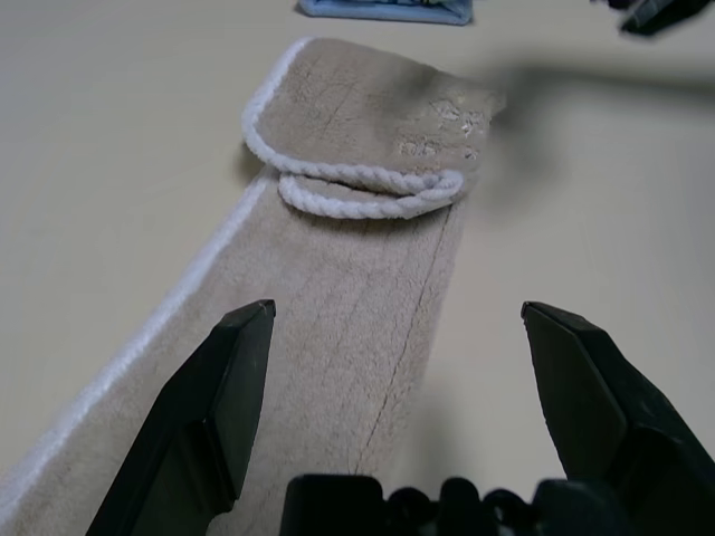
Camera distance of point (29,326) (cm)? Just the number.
21.3
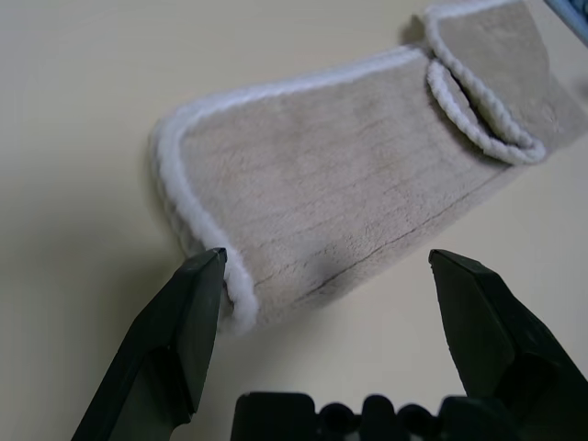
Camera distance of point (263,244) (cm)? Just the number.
18.6
